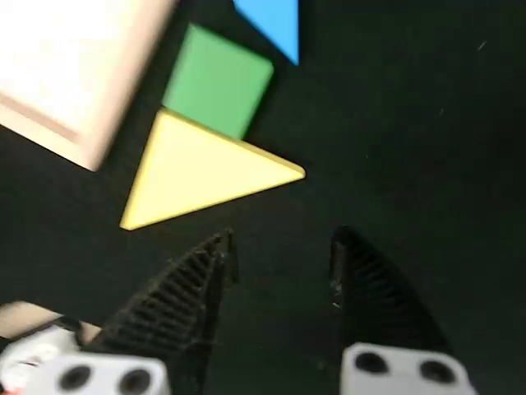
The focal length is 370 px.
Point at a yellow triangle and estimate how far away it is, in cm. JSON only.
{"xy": [202, 173], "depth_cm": 17.5}
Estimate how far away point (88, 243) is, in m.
0.201
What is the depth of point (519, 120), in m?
0.159
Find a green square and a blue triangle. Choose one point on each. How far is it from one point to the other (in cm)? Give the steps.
Green square: pixel (218, 77), depth ≈ 14.9 cm
Blue triangle: pixel (270, 20), depth ≈ 14.0 cm
Gap across the image ≈ 2.8 cm
Depth gap = 14.9 - 14.0 = 0.9 cm
Straight-line distance = sqrt(gap across the image^2 + depth gap^2) = sqrt(2.8^2 + 0.9^2) = 2.9 cm
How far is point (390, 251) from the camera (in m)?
0.194
